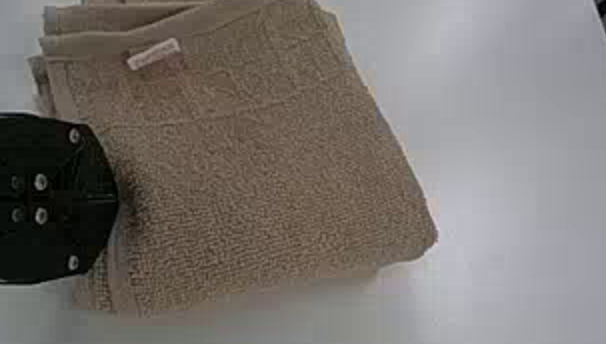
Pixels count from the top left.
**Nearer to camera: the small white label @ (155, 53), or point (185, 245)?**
point (185, 245)

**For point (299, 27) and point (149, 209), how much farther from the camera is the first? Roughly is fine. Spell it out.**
eight centimetres

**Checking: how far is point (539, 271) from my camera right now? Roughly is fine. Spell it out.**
thirty-one centimetres

